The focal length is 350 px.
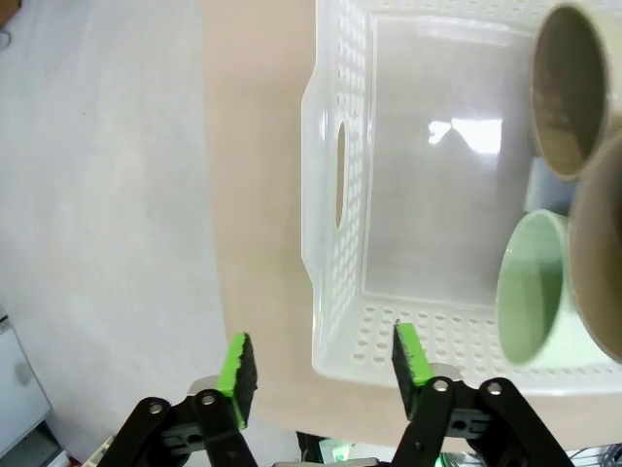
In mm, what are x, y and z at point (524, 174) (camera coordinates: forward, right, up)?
(188, 132, 39)

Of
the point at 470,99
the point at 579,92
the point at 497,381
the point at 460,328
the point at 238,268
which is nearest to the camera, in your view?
the point at 497,381

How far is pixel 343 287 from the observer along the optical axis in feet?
0.730

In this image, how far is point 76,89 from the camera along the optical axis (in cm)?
127.9

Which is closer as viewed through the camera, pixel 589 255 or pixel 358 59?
pixel 589 255

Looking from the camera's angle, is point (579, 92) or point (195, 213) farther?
point (195, 213)

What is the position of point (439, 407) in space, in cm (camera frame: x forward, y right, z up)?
(8.8, 3.7, -4.8)

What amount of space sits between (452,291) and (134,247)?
150.5 centimetres

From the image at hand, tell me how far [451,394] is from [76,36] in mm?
1862

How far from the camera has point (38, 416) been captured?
2.386 meters

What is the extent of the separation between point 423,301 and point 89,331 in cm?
219.9

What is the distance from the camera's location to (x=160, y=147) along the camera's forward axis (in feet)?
4.055

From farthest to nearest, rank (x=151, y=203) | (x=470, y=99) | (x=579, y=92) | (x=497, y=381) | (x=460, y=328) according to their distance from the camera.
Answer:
(x=151, y=203)
(x=460, y=328)
(x=470, y=99)
(x=579, y=92)
(x=497, y=381)

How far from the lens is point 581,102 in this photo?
144mm

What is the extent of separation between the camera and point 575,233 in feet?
0.381

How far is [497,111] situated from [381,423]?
273 mm

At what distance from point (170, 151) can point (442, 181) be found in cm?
122.5

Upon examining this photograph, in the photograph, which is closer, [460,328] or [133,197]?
[460,328]

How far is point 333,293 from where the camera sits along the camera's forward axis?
20.2cm

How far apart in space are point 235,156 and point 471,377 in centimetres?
20.9

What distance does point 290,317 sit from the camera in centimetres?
27.4

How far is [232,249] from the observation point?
0.876 ft

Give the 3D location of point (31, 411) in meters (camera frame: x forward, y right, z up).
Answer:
(2.323, -2.710, -1.674)
